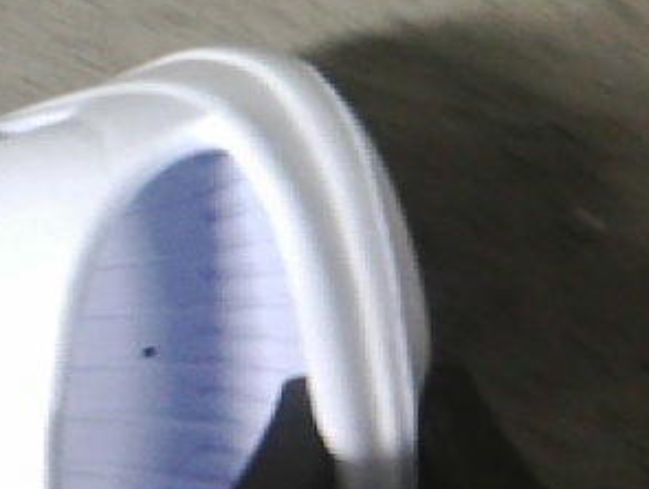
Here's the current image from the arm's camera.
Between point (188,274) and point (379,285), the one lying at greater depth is point (188,274).
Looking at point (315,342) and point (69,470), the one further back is point (69,470).
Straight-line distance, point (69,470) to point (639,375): 8.8cm.
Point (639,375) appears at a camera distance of 17.2cm.
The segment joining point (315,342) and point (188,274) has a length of 5.4cm.
